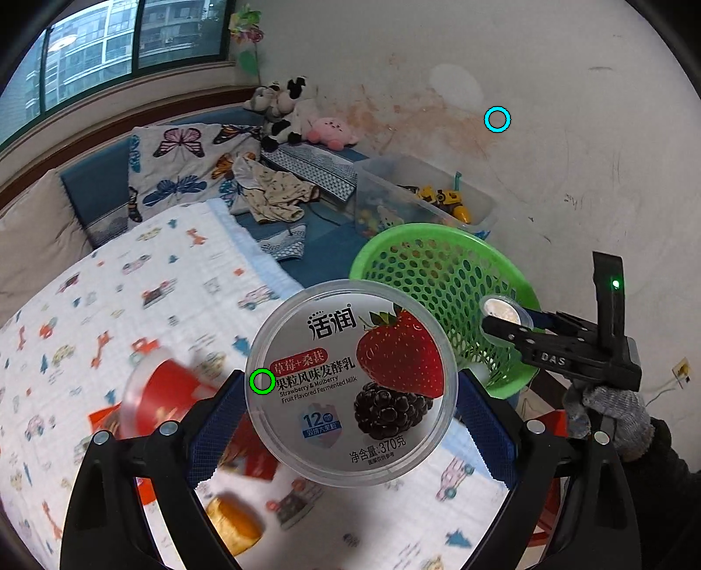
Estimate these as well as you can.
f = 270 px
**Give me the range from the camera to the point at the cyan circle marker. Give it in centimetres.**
62.9 centimeters

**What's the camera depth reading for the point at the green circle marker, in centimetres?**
10.0 centimeters

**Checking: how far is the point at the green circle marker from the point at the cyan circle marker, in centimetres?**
95.5 centimeters

